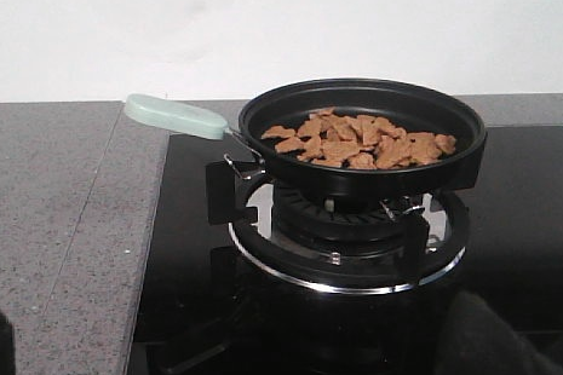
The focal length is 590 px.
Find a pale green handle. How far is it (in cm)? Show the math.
Location: (171, 115)
Opposite edges: (124, 105), (228, 128)
Apparent size = √((228 - 124)² + (128 - 105)²) = 107 px
Physical size ≈ 6.5 cm
Distance = focal length × physical size / apparent size = 590 × 6.5 / 107 = 35.8 cm
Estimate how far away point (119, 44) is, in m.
0.647
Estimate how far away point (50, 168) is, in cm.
54.6
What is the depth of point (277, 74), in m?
0.673
